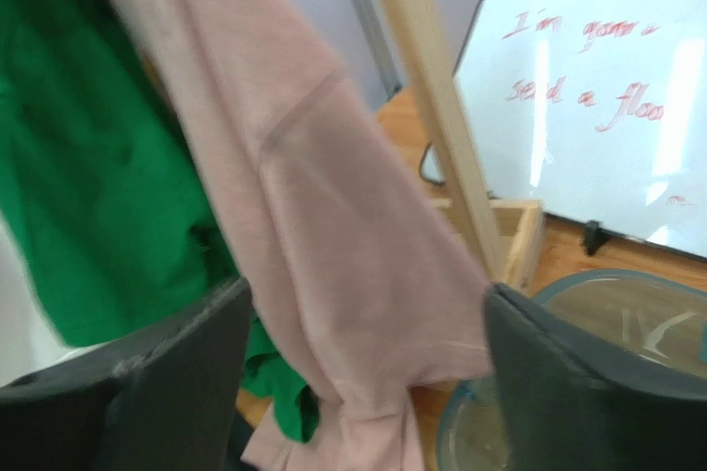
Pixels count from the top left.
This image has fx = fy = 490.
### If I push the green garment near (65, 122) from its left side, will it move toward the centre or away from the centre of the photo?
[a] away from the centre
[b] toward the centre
[b]

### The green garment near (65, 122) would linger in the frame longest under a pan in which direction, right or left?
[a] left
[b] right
[a]

